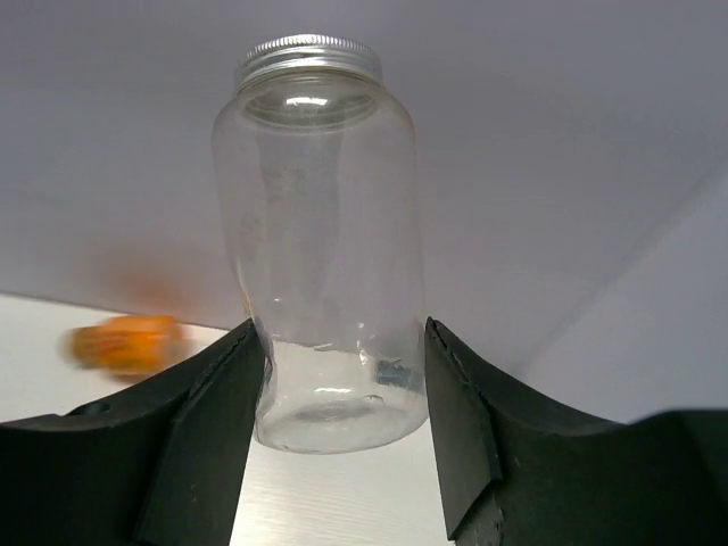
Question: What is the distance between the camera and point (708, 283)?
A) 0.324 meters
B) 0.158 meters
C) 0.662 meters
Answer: A

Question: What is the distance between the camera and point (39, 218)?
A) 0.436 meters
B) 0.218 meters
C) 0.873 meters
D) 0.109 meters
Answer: A

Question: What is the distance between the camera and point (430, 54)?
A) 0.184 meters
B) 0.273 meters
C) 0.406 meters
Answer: B

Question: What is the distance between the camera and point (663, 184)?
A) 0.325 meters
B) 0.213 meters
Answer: A

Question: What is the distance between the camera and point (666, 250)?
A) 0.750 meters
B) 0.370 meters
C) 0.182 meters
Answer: B

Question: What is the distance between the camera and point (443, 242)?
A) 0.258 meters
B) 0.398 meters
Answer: B

